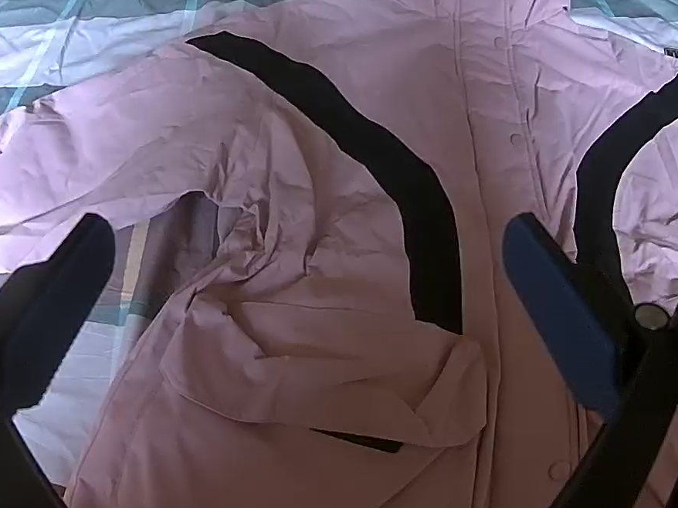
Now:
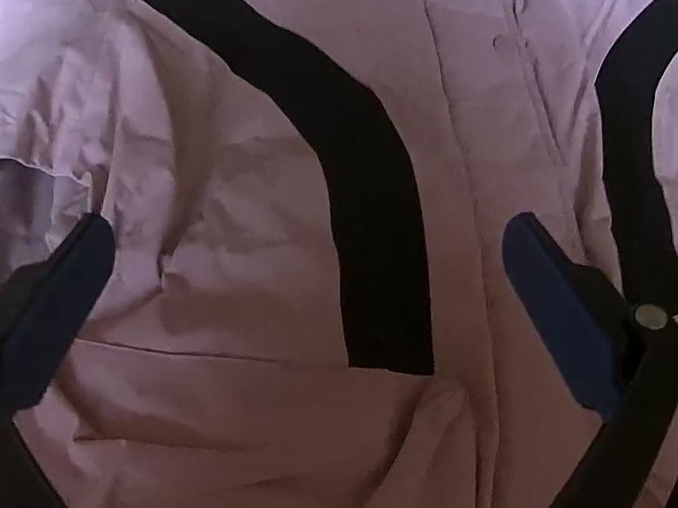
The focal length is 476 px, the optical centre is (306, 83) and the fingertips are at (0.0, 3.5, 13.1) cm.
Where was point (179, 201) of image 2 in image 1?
[316, 225]
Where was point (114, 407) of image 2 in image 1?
[276, 340]
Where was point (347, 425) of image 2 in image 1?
[414, 351]
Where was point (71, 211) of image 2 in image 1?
[239, 228]
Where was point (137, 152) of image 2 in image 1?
[290, 194]
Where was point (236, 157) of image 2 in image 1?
[346, 203]
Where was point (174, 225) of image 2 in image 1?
[314, 238]
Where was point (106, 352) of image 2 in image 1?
[273, 308]
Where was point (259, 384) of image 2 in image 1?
[365, 325]
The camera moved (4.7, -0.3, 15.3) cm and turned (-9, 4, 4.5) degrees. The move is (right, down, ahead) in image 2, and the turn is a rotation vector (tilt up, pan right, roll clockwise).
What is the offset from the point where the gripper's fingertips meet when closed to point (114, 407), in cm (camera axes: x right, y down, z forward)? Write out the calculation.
Same point in image 1: (276, 340)
Lens distortion: too large to triangulate
Estimated depth ≈ 13.8 cm
Right of the camera ≈ -7.3 cm
Down from the camera ≈ 12.2 cm
Offset = (right, down, depth) − fingertips = (-7.3, 12.2, 13.8) − (0.0, 3.5, 13.1) = (-7.3, 8.7, 0.7) cm
If I closed now, would that point be between the fingertips? no
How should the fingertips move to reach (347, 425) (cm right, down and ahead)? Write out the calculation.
Same point in image 1: (414, 351)
Lens distortion: too large to triangulate
Estimated depth ≈ 14.4 cm
Right of the camera ≈ 1.5 cm
Down from the camera ≈ 12.8 cm
Offset = (right, down, depth) − fingertips = (1.5, 12.8, 14.4) − (0.0, 3.5, 13.1) = (1.5, 9.3, 1.3) cm
If I closed now, would that point be between the fingertips? no
